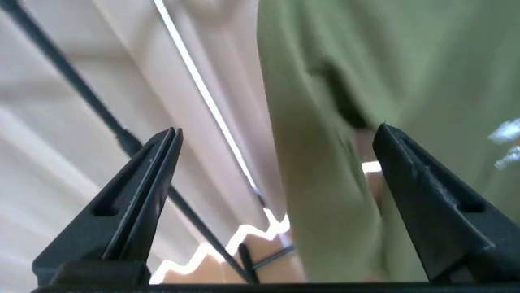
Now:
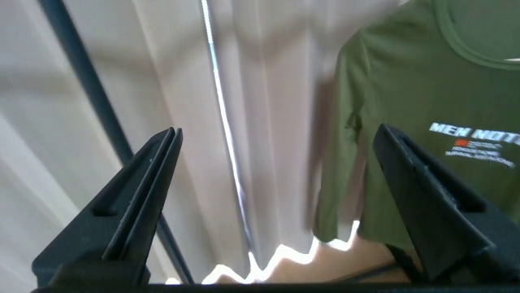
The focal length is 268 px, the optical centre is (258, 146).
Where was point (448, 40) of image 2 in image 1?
out of view
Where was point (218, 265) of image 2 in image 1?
[241, 225]
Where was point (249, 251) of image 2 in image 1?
[264, 208]
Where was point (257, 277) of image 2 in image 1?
[278, 230]
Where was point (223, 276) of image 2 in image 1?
[248, 235]
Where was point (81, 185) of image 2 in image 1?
[99, 171]
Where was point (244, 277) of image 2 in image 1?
[265, 231]
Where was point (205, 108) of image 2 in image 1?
[182, 82]
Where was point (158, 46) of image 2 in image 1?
[125, 36]
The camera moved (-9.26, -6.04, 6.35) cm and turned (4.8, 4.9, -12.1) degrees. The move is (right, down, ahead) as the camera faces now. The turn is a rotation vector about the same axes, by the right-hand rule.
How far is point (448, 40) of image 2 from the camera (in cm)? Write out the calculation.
In image 1: out of view, so can't triangulate
Depth by eye ≈ 36.7 cm
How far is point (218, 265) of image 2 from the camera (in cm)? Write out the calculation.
In image 1: (241, 225)
Lens distortion: small
With the camera's turn undone = (241, 225) rotated by (-4.8, -4.9, 12.1) degrees = (198, 243)
Disparity in y = 243 − 265 = -22 px
Pixels from centre = 243 − 146 = 97 px
Depth = (focal length × move down − pixels from centre × move ahead) / disparity = (268 × (-6.04) − 97 × 6.35) / (-22) = (-1618.72 − 615.95) / (-22) = -2234.67 / (-22) = 101.6 cm
